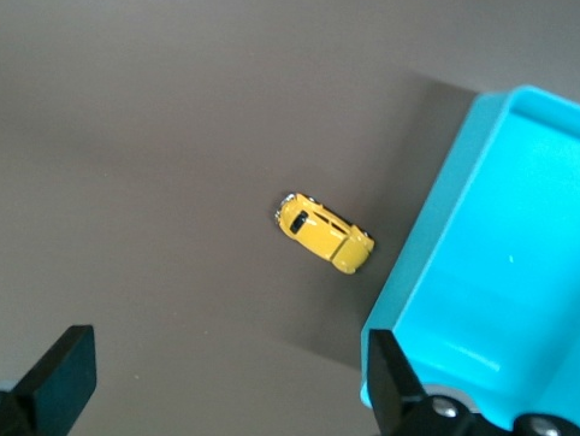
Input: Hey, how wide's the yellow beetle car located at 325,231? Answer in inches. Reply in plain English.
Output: Just about 1.8 inches.
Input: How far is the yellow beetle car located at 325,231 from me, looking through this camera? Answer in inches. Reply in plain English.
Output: Close to 18.7 inches.
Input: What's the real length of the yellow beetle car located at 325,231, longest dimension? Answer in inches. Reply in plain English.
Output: Estimated 4.3 inches.
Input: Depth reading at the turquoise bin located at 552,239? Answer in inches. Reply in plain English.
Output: Roughly 19.2 inches.
